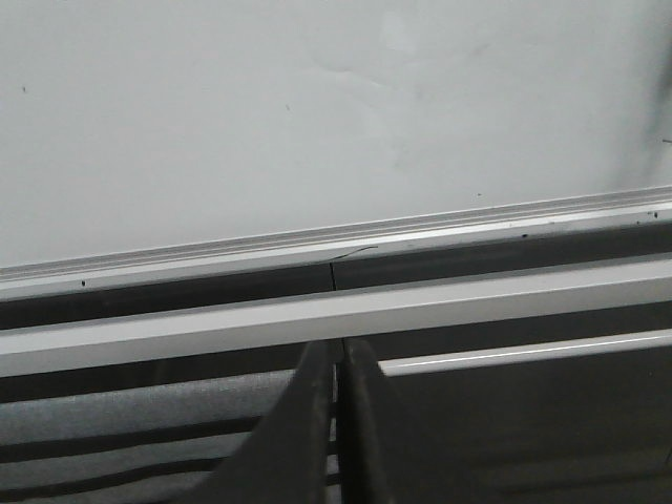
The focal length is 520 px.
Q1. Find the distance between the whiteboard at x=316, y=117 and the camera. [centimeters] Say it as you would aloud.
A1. Twenty-one centimetres.

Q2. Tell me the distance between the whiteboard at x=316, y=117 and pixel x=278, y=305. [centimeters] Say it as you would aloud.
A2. Ten centimetres.

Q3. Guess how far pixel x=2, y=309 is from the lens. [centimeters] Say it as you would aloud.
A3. Twenty-six centimetres.

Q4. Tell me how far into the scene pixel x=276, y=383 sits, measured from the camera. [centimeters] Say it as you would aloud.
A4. Thirty centimetres.

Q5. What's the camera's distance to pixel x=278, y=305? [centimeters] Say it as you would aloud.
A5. Twenty-six centimetres.

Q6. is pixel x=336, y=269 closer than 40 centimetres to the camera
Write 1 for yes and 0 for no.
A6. 1

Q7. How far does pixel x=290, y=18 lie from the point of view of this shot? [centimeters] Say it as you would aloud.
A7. Nineteen centimetres.

